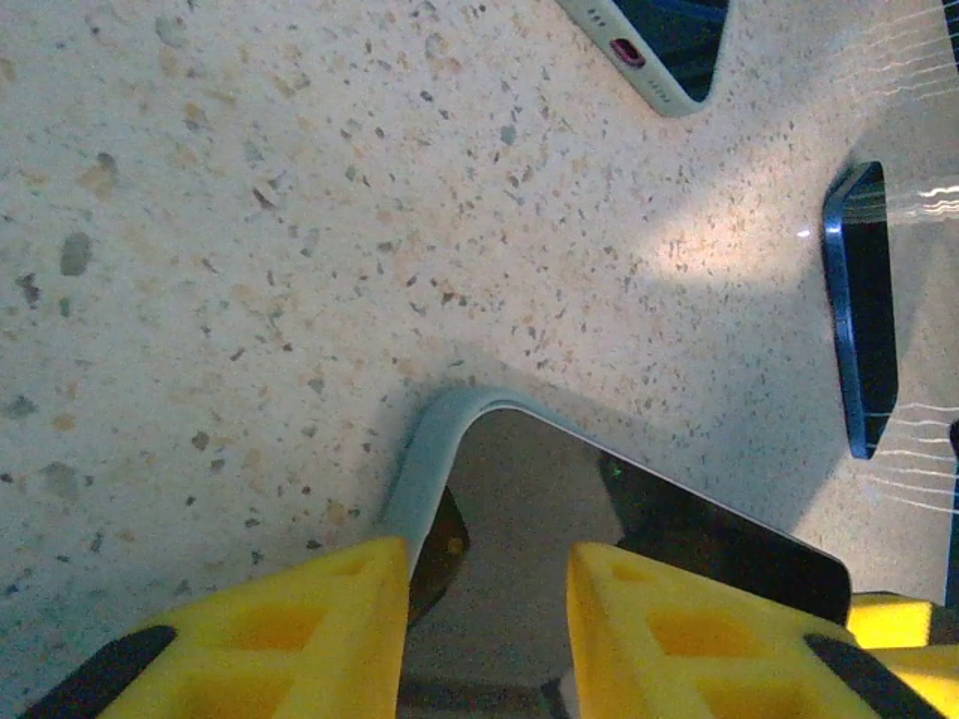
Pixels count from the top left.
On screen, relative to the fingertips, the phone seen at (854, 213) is higher.
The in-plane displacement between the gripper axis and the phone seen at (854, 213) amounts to 169 mm to the right and 11 mm up.
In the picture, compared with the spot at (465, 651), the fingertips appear higher.
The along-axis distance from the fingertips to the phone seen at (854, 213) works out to 206 mm.
